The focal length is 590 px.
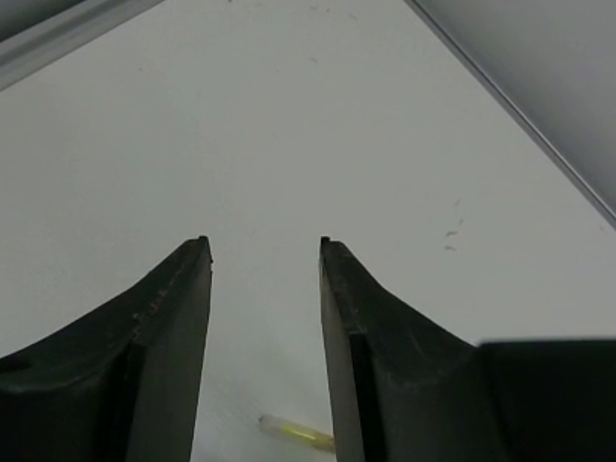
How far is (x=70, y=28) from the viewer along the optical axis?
47.7 cm

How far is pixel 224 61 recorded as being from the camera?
0.532 m

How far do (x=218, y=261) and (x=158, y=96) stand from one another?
0.149 m

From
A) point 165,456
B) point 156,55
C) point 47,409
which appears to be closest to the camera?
point 47,409

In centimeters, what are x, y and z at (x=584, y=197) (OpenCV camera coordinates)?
(33.8, -4.1, 73.1)

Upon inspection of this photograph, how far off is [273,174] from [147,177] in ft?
0.365

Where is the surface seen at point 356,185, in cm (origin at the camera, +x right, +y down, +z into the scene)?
(4.5, -4.3, 55.6)

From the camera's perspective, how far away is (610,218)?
0.758 metres

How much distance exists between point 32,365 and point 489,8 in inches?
29.79

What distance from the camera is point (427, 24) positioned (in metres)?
0.709

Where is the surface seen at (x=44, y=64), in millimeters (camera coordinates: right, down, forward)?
(-206, -130, 448)

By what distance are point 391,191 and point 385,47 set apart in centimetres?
18.5

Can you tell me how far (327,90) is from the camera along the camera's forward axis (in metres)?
0.585

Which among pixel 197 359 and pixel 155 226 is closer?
pixel 197 359

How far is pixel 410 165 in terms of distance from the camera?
60.2cm

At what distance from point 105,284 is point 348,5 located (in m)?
0.421

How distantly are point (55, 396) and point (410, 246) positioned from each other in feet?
1.708

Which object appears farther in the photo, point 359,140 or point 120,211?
point 359,140

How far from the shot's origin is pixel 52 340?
87mm

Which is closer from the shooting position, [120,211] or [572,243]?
[120,211]

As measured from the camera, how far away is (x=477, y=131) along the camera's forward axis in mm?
679

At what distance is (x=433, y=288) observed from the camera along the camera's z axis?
556 millimetres

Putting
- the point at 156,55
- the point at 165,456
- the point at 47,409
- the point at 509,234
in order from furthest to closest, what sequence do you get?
1. the point at 509,234
2. the point at 156,55
3. the point at 165,456
4. the point at 47,409
